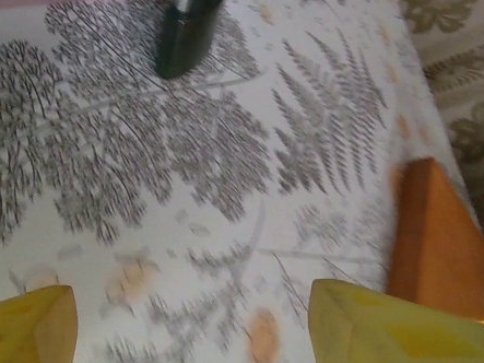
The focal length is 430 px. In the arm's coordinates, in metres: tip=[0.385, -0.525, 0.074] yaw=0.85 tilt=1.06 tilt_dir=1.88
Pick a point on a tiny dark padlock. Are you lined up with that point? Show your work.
Tiny dark padlock: at (192, 16)
Spot straight below the gripper: (90, 310)
Offset right in the image ≈ 0.016 m
Offset up in the image ≈ 0.097 m
Image right, in the arm's axes = (cos(yaw), sin(yaw)) = (cos(0.85), sin(0.85)) = (0.660, 0.751)
Image up, in the arm's axes = (-sin(yaw), cos(yaw)) = (-0.751, 0.660)
Move = offset right × image right + offset up × image up = 0.016 × (0.660, 0.751) + 0.097 × (-0.751, 0.660) = (-0.062, 0.076) m
New position = tip + move = (0.385, -0.525) + (-0.062, 0.076) = (0.323, -0.449) m
Distance to move = √((-0.062)² + 0.076²) = 0.098 m
Lined up (within 0.02 m)? 0.098 ≥ 0.02, so no
